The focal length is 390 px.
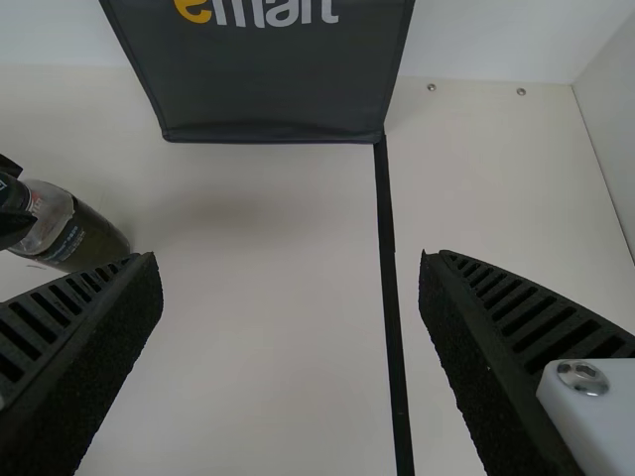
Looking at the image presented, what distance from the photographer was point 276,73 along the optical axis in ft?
1.375

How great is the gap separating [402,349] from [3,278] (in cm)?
45.6

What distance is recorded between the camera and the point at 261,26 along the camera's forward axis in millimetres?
361

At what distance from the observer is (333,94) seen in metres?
0.456

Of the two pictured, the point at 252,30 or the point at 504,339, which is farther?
the point at 252,30

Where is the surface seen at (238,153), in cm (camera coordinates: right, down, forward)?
(-10.7, -11.3, 52.3)

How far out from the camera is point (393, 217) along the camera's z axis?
0.492 metres

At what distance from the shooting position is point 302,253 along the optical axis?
466mm

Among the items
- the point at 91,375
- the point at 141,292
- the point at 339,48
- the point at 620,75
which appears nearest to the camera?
the point at 91,375

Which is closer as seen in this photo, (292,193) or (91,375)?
(91,375)

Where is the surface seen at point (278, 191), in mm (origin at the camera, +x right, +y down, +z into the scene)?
(-51, -59, 500)

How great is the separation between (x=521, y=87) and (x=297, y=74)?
38.8 cm

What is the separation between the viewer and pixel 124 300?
3.69 inches

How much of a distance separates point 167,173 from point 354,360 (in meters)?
0.331

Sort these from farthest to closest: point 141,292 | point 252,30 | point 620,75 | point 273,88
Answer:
point 620,75
point 273,88
point 252,30
point 141,292

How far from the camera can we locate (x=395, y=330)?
432 millimetres

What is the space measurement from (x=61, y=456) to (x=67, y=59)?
668mm

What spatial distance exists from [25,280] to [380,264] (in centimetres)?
40.9

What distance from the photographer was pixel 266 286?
17.57 inches

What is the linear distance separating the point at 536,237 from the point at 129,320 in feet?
1.678

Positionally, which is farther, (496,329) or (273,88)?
(273,88)

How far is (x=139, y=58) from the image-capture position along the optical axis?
40.9 cm

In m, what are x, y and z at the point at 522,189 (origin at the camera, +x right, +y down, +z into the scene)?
(0.274, -0.064, 0.520)
